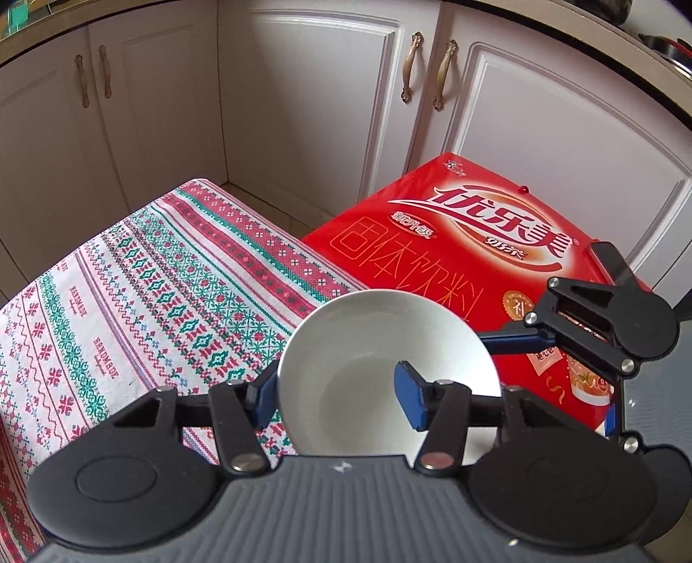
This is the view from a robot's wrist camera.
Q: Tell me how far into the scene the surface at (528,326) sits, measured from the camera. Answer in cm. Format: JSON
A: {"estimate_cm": 15.4}
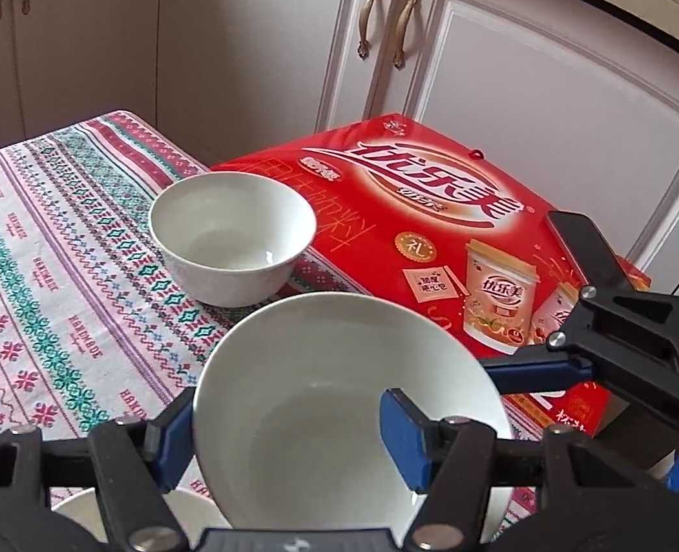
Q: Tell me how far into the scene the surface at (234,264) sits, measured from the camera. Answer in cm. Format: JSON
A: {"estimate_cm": 35.3}
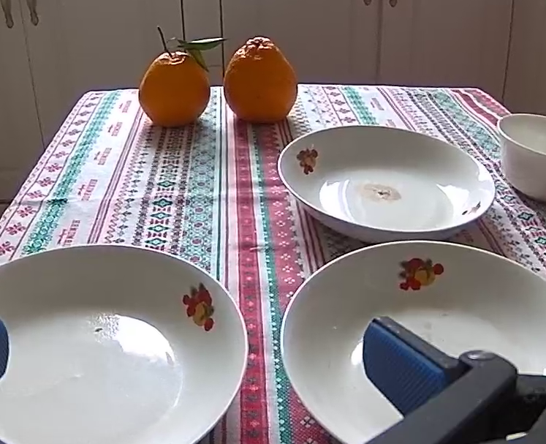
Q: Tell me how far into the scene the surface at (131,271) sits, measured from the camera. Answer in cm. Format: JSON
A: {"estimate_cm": 32.9}
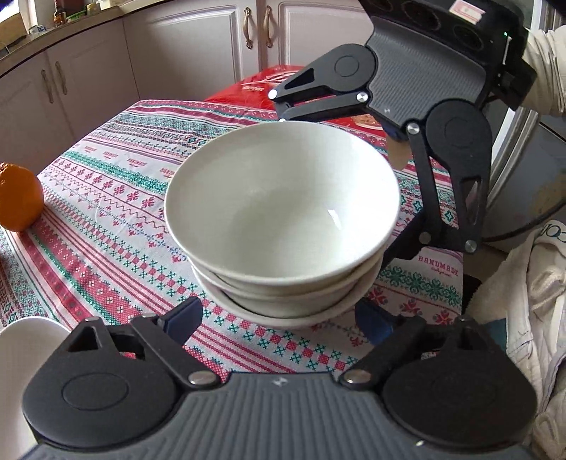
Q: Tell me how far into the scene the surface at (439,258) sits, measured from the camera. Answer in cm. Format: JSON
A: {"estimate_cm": 19.6}
